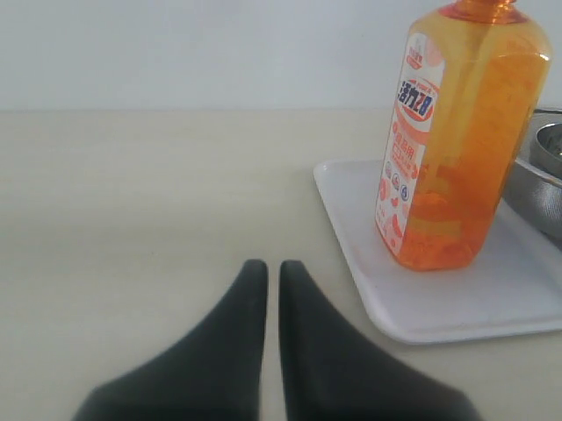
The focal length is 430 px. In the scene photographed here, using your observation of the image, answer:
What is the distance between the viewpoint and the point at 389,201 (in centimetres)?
39.2

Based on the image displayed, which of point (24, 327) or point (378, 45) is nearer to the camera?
point (24, 327)

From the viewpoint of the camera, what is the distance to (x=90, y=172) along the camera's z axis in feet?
1.666

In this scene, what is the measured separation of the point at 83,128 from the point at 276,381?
45.6 cm

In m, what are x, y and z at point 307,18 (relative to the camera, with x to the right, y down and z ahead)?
(0.039, -0.242, 0.609)

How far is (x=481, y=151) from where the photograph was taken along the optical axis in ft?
1.044

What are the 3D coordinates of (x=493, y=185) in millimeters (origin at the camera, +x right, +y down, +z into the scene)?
(166, -4, 337)

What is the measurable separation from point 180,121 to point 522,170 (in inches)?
17.26

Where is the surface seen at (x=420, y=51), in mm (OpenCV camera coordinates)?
(100, -100, 311)

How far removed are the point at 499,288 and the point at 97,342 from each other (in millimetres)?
335

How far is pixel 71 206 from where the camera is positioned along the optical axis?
1.493 ft

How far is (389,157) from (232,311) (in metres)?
0.312

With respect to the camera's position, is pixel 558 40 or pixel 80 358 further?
pixel 558 40

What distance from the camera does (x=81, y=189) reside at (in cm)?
48.1

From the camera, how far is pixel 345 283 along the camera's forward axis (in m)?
0.383

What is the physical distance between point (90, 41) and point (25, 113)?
0.150m

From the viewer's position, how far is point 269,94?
664 millimetres

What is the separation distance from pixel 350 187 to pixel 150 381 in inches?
17.79

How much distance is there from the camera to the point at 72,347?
31.9 centimetres

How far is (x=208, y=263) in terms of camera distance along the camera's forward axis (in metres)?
0.393

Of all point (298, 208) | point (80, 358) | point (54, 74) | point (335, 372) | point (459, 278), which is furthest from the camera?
point (54, 74)

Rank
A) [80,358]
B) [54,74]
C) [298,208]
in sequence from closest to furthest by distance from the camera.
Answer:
[80,358], [298,208], [54,74]

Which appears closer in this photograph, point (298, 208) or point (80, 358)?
point (80, 358)
